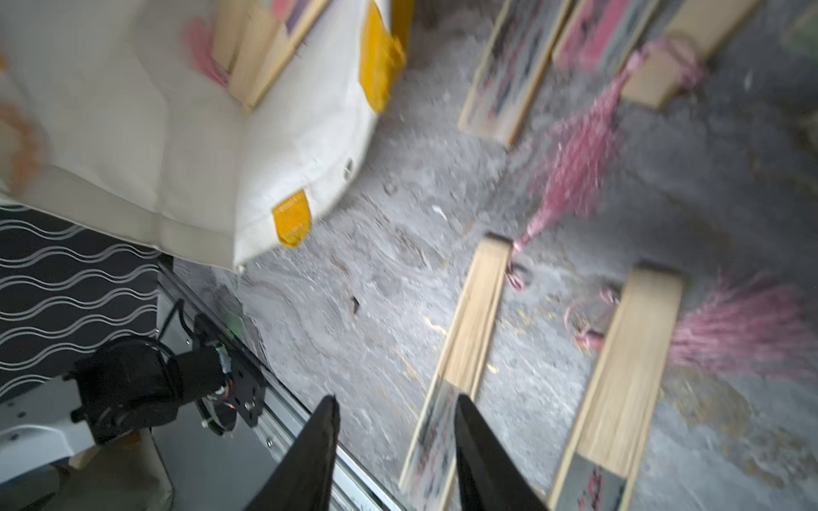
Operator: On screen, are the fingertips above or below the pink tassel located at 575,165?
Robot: Below.
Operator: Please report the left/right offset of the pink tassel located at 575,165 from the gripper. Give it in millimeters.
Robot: Right: 101 mm.
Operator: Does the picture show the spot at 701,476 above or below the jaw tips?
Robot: Below.
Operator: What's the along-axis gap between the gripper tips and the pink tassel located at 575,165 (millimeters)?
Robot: 107 mm.
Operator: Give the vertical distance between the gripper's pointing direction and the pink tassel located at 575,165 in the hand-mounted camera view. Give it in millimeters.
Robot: Up: 55 mm.
